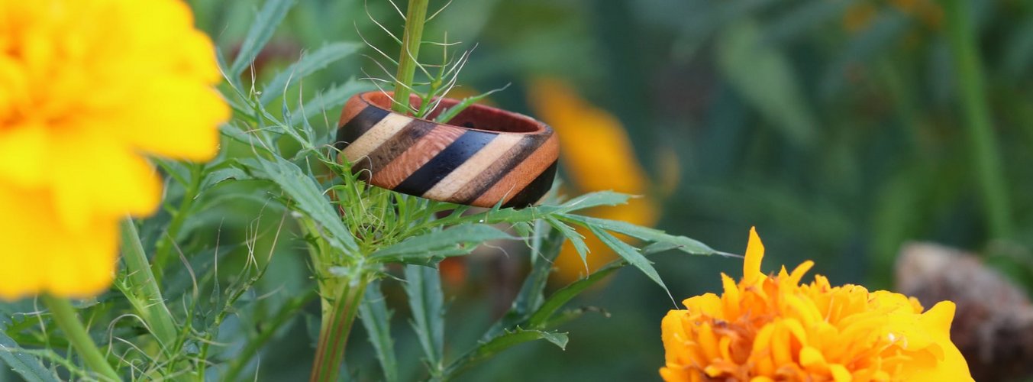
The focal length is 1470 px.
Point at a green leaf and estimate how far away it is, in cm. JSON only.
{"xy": [643, 234], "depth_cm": 15.1}
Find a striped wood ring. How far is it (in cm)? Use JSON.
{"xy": [448, 153], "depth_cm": 14.5}
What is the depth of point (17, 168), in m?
0.111
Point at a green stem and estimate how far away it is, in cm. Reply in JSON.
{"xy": [146, 288], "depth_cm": 15.1}
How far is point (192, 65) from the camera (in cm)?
12.4
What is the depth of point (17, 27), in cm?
12.0
